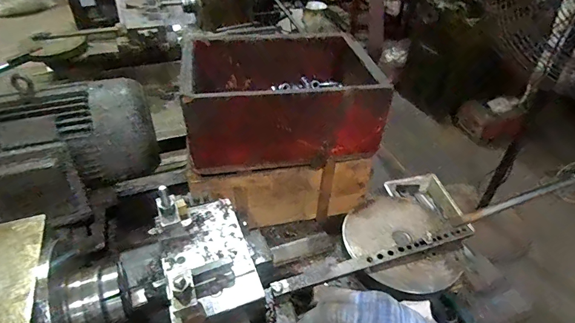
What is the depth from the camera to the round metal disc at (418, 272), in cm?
59.5
